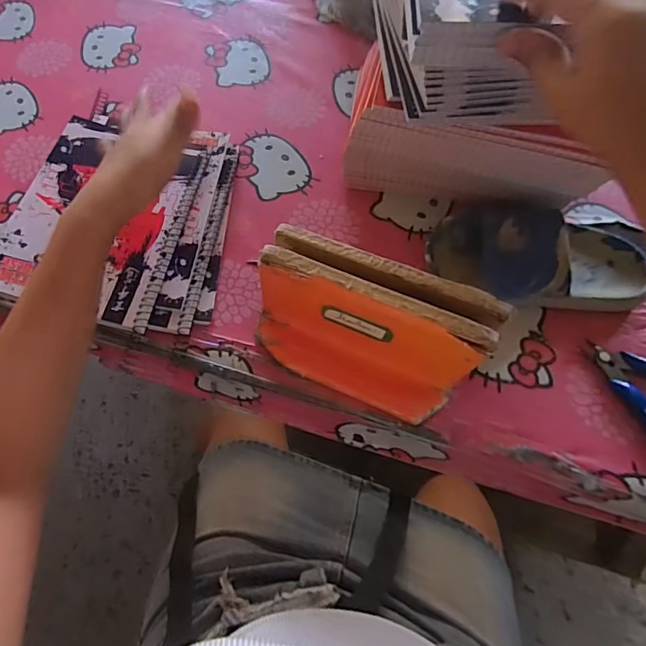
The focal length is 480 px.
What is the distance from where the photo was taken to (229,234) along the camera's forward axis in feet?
1.457

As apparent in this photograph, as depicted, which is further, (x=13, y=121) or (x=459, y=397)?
(x=13, y=121)

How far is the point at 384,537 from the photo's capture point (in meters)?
0.588

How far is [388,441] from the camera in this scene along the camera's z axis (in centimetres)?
46.1

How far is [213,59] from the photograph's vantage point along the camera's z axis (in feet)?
1.726

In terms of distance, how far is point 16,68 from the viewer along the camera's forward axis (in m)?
0.495

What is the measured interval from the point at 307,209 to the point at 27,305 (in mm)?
265

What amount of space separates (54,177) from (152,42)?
9.73 inches

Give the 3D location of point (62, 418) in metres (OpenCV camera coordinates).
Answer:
(-0.180, 0.065, 0.322)

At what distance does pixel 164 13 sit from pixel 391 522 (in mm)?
679

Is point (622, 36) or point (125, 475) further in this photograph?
point (125, 475)

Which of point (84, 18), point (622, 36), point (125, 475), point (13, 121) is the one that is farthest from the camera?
point (125, 475)

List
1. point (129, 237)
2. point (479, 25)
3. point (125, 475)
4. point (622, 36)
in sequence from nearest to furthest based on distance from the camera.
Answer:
1. point (622, 36)
2. point (479, 25)
3. point (129, 237)
4. point (125, 475)

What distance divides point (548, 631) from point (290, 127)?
114.1 centimetres

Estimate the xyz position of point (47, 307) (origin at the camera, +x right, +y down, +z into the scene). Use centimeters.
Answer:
(-18.7, -1.0, 30.4)

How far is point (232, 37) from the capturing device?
54.0cm

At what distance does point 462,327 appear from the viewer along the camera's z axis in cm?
31.7

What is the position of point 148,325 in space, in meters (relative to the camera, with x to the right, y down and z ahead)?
(-0.148, 0.001, 0.394)

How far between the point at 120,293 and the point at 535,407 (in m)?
0.344

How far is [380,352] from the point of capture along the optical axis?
379 mm

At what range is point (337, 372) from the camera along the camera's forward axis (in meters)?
0.391

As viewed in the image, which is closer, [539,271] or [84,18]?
[539,271]

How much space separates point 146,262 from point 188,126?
129mm
